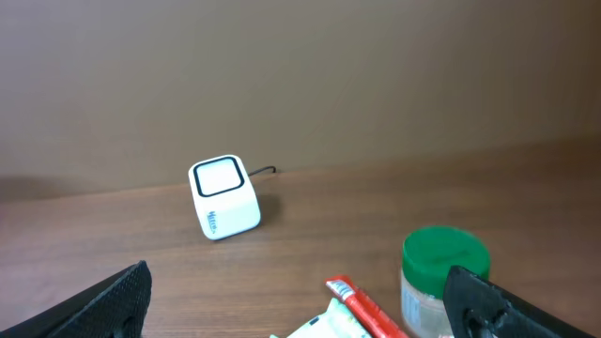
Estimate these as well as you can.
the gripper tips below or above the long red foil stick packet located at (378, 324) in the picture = above
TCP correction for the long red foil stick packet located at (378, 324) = right: 71 millimetres, then down: 164 millimetres
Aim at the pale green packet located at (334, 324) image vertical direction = down
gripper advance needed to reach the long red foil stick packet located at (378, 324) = 114 millimetres
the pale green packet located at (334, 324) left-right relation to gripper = right
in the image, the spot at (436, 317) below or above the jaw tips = below
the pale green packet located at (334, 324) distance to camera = 254 millimetres
